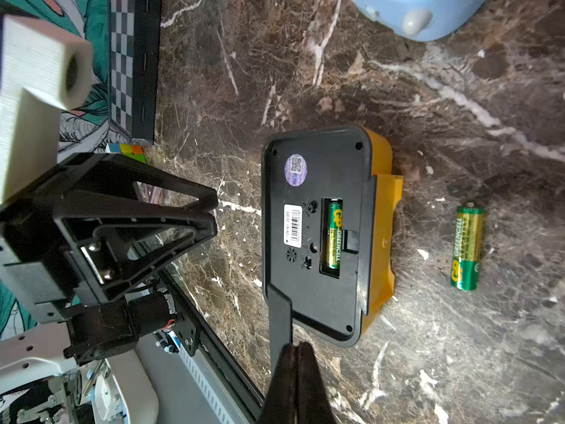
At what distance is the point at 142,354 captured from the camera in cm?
63.7

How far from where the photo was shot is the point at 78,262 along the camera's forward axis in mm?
136

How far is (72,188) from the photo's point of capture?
0.143m

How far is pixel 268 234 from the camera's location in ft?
0.706

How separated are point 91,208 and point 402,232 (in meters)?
0.197

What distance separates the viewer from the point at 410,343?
0.574 feet

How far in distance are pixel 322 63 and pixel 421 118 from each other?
0.314 ft

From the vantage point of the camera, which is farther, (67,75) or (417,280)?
(417,280)

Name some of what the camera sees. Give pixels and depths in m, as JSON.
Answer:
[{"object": "thin flat black cover", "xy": [280, 315], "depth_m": 0.098}]

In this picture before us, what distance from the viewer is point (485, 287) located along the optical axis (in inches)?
5.58

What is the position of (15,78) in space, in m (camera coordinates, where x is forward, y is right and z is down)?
(0.112, -0.118, -0.055)

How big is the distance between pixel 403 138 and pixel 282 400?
0.165 m

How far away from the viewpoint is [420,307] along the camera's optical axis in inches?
6.63

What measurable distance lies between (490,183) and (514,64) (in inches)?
2.38

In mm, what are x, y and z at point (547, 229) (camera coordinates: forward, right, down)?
(121, 144, 9)

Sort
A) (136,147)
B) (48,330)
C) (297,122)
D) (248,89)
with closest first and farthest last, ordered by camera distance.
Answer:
(297,122), (248,89), (48,330), (136,147)

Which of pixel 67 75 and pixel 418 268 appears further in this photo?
pixel 418 268

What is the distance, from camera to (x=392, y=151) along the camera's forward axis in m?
0.172
